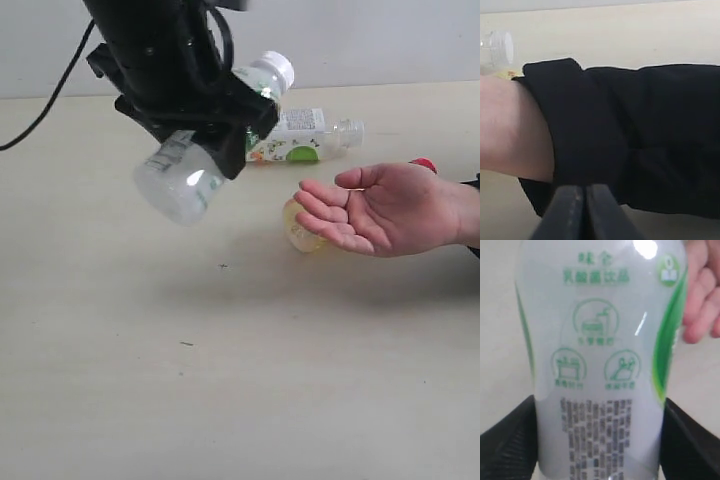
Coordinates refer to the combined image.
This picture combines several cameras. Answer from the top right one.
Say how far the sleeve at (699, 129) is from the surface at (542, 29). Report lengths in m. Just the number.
0.380
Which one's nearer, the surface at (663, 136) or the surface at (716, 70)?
surface at (663, 136)
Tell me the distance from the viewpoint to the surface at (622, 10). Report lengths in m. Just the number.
0.650
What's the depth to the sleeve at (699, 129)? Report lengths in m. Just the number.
0.284
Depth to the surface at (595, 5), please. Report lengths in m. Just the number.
0.675
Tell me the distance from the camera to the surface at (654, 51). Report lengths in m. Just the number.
0.555
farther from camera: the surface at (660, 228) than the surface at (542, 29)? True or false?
false
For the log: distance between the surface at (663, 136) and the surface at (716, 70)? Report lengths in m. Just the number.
0.074
